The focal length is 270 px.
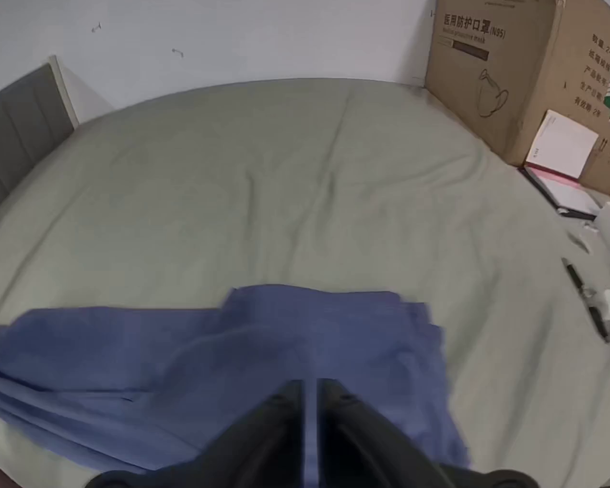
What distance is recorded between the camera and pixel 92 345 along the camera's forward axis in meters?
0.218

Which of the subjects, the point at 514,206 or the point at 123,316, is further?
the point at 514,206

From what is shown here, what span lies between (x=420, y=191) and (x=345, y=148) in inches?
6.37

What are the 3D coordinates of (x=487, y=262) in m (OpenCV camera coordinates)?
(0.227, 0.018, 0.290)

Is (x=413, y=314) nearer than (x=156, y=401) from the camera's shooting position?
No

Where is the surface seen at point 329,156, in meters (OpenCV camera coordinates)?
(0.042, -0.150, 0.451)

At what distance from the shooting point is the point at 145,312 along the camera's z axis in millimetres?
249

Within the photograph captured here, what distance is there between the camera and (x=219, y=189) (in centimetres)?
39.4

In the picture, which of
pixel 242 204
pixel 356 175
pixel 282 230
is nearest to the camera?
pixel 282 230

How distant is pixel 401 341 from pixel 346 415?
0.164m

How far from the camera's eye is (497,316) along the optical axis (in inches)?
9.37

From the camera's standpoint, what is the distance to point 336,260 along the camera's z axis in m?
0.294

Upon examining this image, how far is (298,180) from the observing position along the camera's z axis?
1.315ft

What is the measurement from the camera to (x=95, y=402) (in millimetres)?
177

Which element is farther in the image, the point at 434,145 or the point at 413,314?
the point at 434,145

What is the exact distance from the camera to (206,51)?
0.811 metres

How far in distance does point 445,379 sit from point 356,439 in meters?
0.184

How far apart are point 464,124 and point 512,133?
7.20 inches

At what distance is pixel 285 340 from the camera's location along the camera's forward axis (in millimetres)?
218

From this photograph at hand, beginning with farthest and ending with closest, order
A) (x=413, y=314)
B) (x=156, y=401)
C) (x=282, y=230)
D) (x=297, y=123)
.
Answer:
1. (x=297, y=123)
2. (x=282, y=230)
3. (x=413, y=314)
4. (x=156, y=401)

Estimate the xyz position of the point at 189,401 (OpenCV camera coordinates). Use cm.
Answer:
(-9.5, 12.7, 18.4)

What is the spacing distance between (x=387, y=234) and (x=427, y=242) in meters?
0.052

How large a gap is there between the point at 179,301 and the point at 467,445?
0.306 metres
